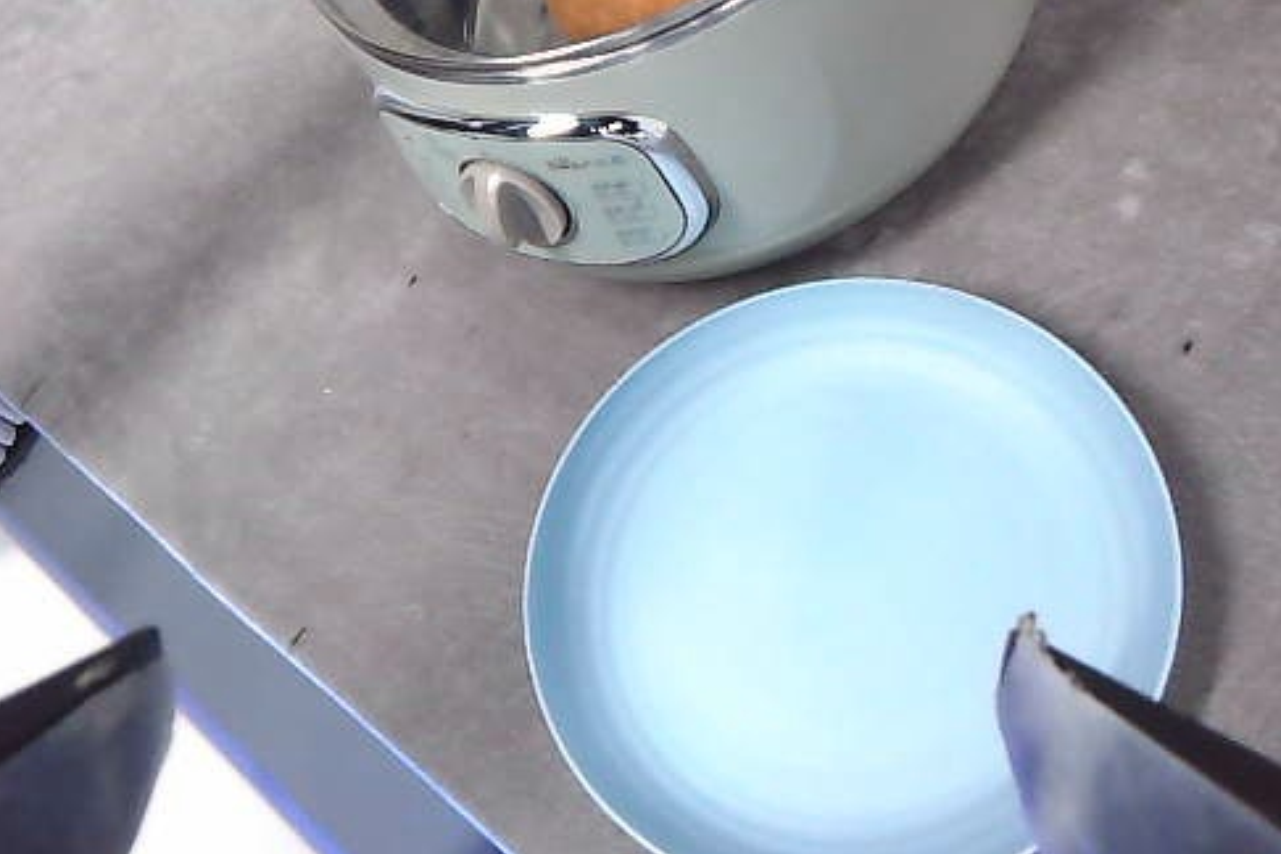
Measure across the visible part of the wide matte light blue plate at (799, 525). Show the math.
Real size ≈ 19.9 cm
Edges: (642, 842), (1049, 334)
Size in pixels = √((1049 − 642)² + (842 − 334)²) = 651 px
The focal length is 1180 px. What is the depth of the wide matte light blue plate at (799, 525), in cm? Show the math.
Depth = focal length × real size ÷ size in pixels = 1180 × 19.9 ÷ 651 = 36.1 cm
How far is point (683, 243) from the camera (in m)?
0.392
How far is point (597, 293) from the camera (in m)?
0.474
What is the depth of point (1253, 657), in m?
0.331
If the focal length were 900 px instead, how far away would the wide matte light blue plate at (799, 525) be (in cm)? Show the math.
Depth = focal length × real size ÷ size in pixels = 900 × 19.9 ÷ 651 = 27.5 cm
